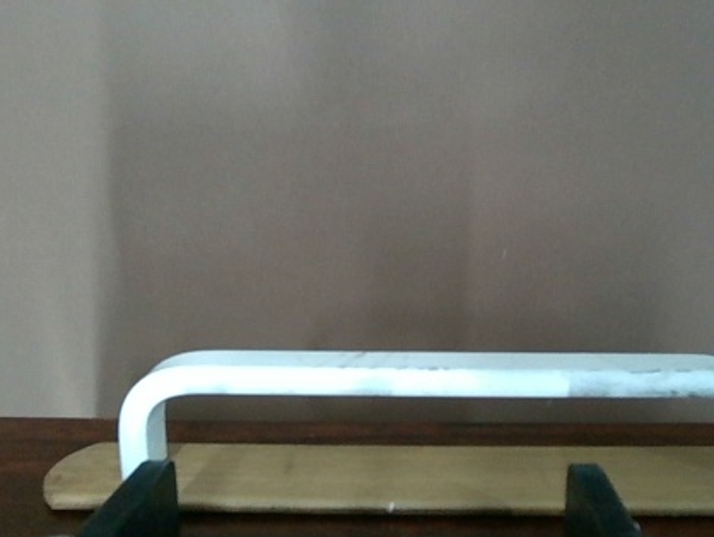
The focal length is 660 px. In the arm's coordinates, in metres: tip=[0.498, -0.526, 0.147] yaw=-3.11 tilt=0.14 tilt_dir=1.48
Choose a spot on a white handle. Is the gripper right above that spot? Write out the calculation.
White handle: at (415, 375)
Spot straight below the gripper: (373, 476)
Error right in the picture: about 0.011 m
Error up in the picture: about 0.024 m
Picture right, in the arm's axes = (cos(yaw), sin(yaw)) = (cos(-3.11), sin(-3.11)) = (-1.000, -0.032)
Picture up, in the arm's axes = (-sin(yaw), cos(yaw)) = (0.032, -1.000)
Move = error right * picture right + error up * picture up = 0.011 * (-1.000, -0.032) + 0.024 * (0.032, -1.000) = (-0.010, -0.024) m
New position = tip + move = (0.498, -0.526) + (-0.010, -0.024) = (0.488, -0.550) m
Length of the move = sqrt((-0.010)^2 + (-0.024)^2) = 0.026 m
Lined up (within 0.02 m)? 0.026 >= 0.02, so no
